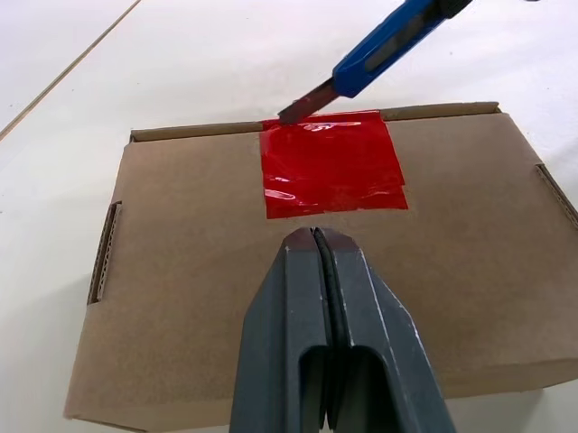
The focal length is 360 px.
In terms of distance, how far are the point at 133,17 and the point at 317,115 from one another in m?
0.274

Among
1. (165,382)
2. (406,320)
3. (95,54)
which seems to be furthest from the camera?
(95,54)

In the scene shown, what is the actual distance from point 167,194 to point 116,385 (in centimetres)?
6.0

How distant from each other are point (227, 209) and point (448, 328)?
0.075 meters

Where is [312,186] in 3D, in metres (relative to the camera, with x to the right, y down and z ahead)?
(0.008, -0.011, 0.122)

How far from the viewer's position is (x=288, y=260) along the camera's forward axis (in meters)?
0.071

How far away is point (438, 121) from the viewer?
142 millimetres

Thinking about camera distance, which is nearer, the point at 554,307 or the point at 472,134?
the point at 554,307

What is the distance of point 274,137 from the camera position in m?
0.135

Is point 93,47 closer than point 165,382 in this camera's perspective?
No

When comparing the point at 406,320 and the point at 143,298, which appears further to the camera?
the point at 143,298

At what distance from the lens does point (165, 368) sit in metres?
0.089

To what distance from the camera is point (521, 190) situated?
0.396 feet

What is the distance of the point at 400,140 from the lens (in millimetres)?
135

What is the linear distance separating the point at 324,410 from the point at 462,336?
50 mm

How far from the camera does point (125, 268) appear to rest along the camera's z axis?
0.346ft

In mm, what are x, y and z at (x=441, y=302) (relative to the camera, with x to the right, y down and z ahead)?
(42, 24, 98)

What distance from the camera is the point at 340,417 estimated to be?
62 millimetres

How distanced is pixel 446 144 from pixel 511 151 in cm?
2.4

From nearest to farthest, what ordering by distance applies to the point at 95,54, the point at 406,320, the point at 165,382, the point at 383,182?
1. the point at 406,320
2. the point at 165,382
3. the point at 383,182
4. the point at 95,54

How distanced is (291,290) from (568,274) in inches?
3.48

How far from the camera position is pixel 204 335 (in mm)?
93

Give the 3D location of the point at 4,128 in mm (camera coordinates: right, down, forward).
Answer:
(-191, -60, 236)
